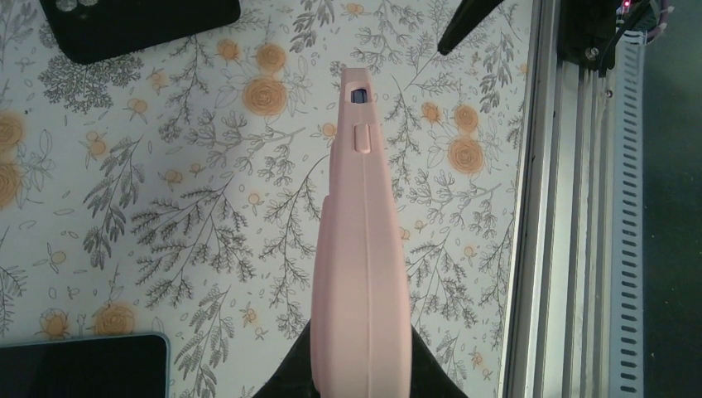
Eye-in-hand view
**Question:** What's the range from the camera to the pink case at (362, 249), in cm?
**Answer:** I'd say 6.4 cm.

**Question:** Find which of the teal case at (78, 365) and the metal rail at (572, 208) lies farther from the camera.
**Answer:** Probably the metal rail.

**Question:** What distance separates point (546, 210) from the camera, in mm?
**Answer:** That's 367 mm.

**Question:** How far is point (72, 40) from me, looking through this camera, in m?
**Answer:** The camera is 0.297 m from point (72, 40).

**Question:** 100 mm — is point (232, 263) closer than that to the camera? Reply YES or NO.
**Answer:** NO

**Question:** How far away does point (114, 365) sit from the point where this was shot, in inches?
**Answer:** That's 10.0 in.

